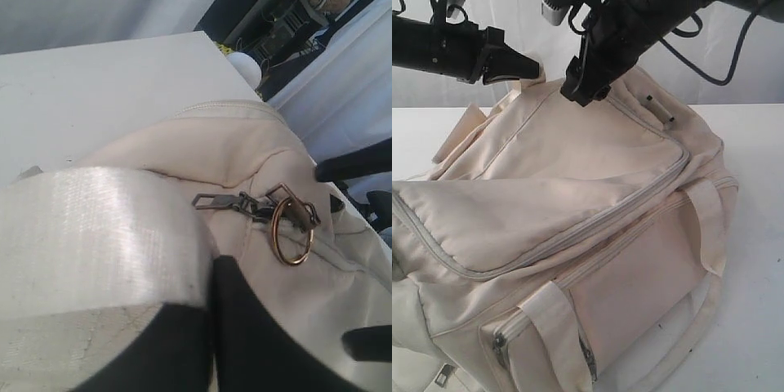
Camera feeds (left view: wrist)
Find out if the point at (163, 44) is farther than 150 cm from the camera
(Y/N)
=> N
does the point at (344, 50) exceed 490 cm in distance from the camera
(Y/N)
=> N
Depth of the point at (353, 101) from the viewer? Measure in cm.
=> 231.0 cm
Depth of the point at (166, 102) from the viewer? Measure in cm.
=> 57.1 cm
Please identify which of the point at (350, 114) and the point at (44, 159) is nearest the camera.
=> The point at (44, 159)
